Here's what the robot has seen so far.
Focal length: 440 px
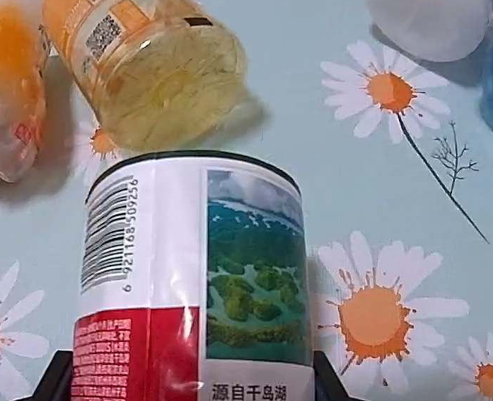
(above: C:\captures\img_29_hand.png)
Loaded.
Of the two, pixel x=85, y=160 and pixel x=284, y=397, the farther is pixel x=85, y=160.
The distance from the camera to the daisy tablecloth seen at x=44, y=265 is 15.8 centimetres.
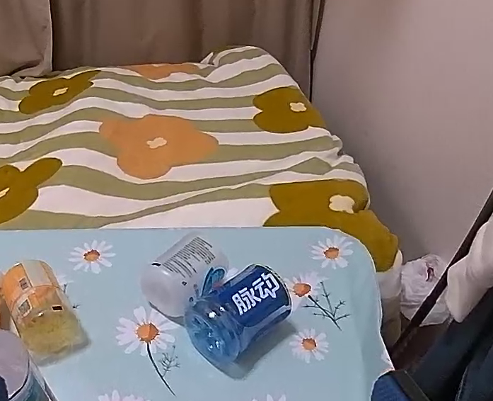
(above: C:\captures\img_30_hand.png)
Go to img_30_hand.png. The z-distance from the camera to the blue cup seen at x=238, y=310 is 37.1 centimetres.
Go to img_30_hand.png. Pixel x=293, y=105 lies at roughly 121.4 centimetres from the camera.
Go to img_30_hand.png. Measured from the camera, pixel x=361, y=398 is 36.9 centimetres away.
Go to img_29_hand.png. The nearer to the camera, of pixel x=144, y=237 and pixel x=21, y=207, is pixel x=144, y=237.
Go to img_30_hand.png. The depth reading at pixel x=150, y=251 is 50.4 centimetres.
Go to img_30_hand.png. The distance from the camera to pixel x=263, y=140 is 108.0 centimetres.
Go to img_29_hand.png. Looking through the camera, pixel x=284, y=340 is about 8.8 centimetres away.
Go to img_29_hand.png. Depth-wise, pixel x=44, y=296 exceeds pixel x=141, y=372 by 7.5 centimetres.
